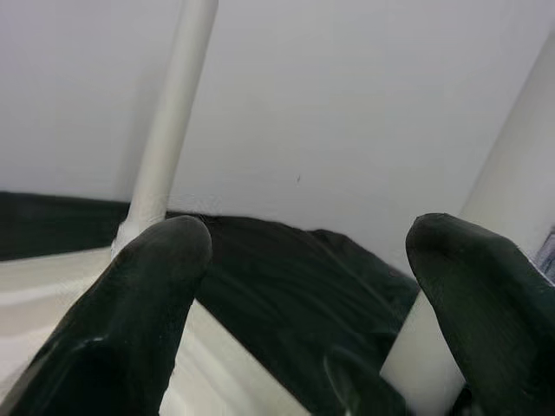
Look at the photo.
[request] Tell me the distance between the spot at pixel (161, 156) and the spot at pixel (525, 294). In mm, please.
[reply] Somewhere around 364 mm.
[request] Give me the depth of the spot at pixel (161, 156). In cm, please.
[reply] Around 37.6 cm.
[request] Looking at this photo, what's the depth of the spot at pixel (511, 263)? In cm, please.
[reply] Estimated at 6.8 cm.
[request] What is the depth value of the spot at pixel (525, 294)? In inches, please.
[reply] 2.4 in from the camera.
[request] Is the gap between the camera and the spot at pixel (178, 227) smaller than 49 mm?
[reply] Nope
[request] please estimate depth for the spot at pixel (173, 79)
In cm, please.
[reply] About 35.0 cm.
